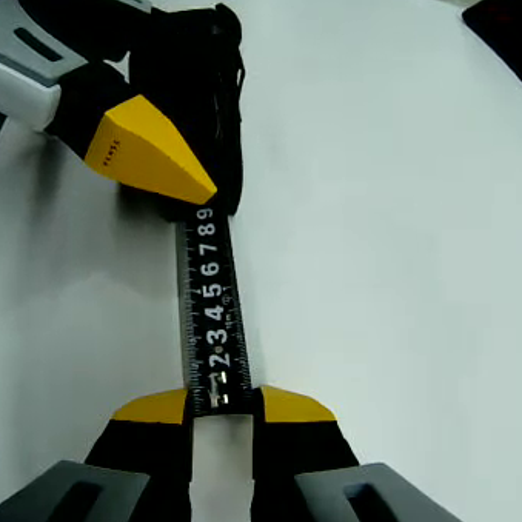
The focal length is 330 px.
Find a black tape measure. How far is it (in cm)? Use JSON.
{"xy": [217, 373], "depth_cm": 10.7}
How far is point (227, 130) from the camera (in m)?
0.14
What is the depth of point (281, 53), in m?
0.23
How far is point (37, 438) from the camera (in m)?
0.11
